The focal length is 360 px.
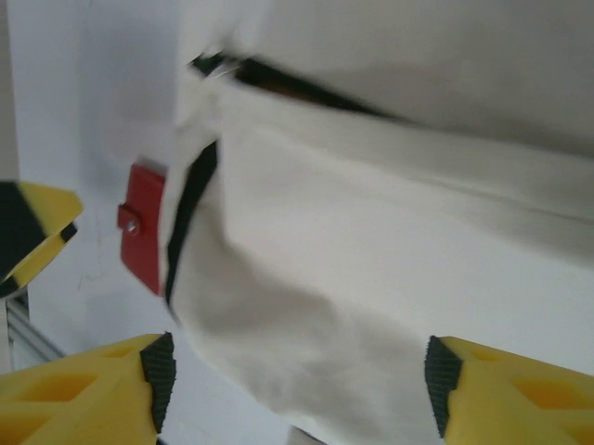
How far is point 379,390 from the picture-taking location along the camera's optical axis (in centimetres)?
20.2

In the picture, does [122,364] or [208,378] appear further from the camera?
[208,378]

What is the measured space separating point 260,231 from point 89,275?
31.4 centimetres

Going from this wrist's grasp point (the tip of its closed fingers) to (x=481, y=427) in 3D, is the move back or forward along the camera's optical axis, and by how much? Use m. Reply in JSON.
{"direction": "back", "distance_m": 0.026}

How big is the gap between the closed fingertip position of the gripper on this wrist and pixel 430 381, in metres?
0.034

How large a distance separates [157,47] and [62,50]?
6.40 inches

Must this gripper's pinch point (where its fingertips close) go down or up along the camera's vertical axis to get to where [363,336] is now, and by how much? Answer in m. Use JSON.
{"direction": "down", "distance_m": 0.031}

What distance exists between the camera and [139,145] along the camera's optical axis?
33.6cm

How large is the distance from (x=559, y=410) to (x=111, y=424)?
7.7 cm

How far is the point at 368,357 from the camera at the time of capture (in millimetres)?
204

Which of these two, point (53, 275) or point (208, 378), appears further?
point (53, 275)

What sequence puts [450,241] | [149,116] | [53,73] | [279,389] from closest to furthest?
[450,241] → [279,389] → [149,116] → [53,73]

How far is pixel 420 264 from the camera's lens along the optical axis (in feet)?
0.556

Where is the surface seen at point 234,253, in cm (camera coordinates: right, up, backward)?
(-3.9, -2.1, -23.8)

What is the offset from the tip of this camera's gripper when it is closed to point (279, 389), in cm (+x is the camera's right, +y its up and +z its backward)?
(-1.0, -6.5, -12.0)

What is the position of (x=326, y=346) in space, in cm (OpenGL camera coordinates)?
(1.9, -7.5, -21.7)

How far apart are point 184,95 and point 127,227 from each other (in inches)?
5.78

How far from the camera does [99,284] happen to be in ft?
1.372

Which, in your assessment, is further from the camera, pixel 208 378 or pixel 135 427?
pixel 208 378

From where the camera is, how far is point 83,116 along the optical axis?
15.10 inches

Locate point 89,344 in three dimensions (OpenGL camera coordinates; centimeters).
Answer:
(-25.9, -15.6, -45.6)

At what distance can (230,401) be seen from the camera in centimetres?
32.1

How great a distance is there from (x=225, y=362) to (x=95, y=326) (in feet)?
1.013

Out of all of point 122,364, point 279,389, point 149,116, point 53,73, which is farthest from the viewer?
point 53,73

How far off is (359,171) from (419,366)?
10.8 centimetres

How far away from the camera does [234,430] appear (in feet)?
1.064

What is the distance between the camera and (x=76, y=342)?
1.568 feet
